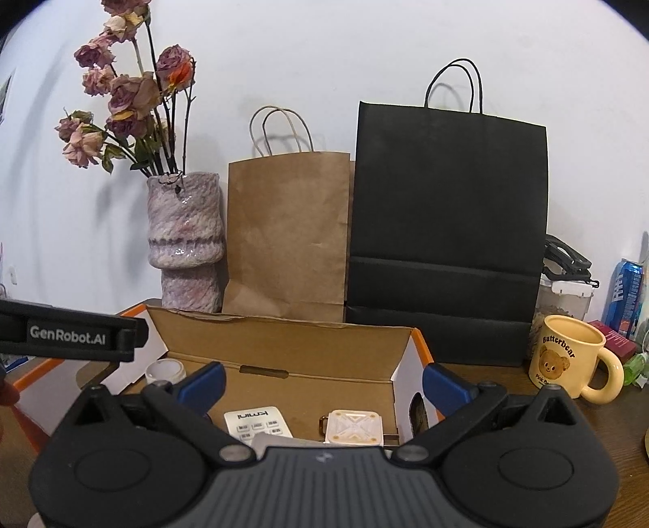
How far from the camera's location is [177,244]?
40.6 cm

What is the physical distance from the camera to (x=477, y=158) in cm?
29.8

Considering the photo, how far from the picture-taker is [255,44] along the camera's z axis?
395 millimetres

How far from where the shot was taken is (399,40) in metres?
0.35

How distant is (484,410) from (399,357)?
0.24 m

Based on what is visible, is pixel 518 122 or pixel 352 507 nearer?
pixel 352 507

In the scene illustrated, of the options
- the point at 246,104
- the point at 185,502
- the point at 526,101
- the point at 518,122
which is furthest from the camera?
the point at 246,104

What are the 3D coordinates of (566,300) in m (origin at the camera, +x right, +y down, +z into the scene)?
(0.327, 0.009, 0.314)

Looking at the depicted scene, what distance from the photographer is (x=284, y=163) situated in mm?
403

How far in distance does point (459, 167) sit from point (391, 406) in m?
0.28

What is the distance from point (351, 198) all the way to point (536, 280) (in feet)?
0.90

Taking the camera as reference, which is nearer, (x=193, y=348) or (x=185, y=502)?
(x=185, y=502)

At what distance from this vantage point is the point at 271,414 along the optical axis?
229mm

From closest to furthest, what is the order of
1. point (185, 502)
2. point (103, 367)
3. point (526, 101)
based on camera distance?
point (185, 502) → point (103, 367) → point (526, 101)

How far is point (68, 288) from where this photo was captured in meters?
0.69

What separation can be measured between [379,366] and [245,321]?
0.498ft

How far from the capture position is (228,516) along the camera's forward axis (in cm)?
3.7

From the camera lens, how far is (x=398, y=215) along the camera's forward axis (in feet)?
1.11

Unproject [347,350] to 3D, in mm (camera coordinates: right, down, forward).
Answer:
(23, 59, 311)

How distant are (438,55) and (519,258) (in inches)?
13.45

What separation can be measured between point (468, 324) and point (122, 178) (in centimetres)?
73.2

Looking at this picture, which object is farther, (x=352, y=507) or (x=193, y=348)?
(x=193, y=348)

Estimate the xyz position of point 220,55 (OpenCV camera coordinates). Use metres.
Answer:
(-0.199, -0.449, 0.412)
